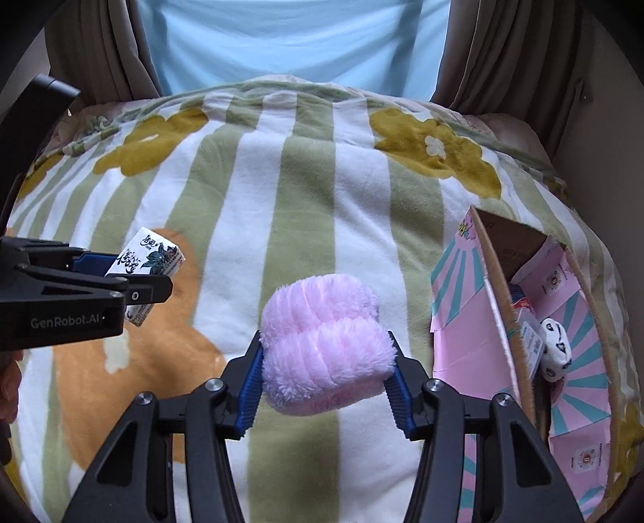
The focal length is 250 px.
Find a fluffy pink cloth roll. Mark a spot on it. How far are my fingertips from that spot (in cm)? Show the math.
Where the fingertips would meet: pixel (323, 343), depth ≈ 12.9 cm
Fluffy pink cloth roll: pixel (324, 354), depth ≈ 8.4 cm
Forward = object depth − fingertip depth = 8.4 − 12.9 = -4.5 cm
Right of the fingertips ≈ 0.0 cm
Down from the fingertips ≈ -0.8 cm
Straight-line distance = √(forward² + right² + down²) = √((-4.5)² + 0.0² + (-0.8)²) = 4.6 cm
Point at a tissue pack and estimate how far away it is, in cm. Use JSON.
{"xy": [151, 258], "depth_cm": 14.0}
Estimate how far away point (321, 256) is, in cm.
25.8
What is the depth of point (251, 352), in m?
0.096
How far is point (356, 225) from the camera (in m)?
0.282
